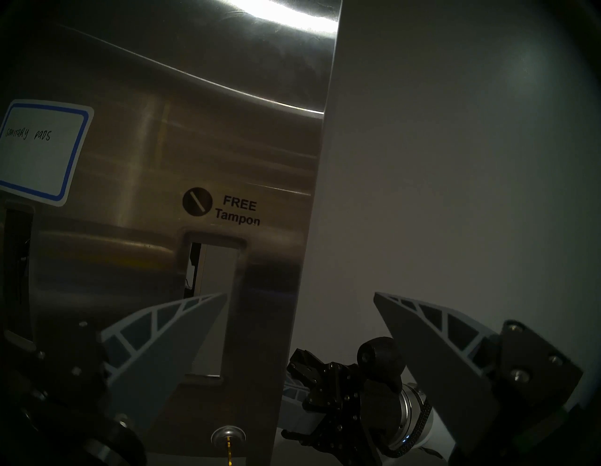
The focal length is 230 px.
Q1. Which is the closer of the two, the point at (x=219, y=379) or the point at (x=376, y=221)?
[A] the point at (x=219, y=379) [B] the point at (x=376, y=221)
A1. A

Q2. depth of the point at (x=425, y=93)
[A] 46 centimeters [B] 133 centimeters [C] 65 centimeters [D] 93 centimeters
A2. A

Q3. If you stretched a string from the point at (x=445, y=60) straight to the point at (x=397, y=151), how long would it be?
[A] 43 centimeters [B] 20 centimeters [C] 13 centimeters [D] 29 centimeters
A3. D

Q4. Depth to the point at (x=252, y=190), please.
[A] 9 centimeters [B] 14 centimeters [C] 21 centimeters
A4. B

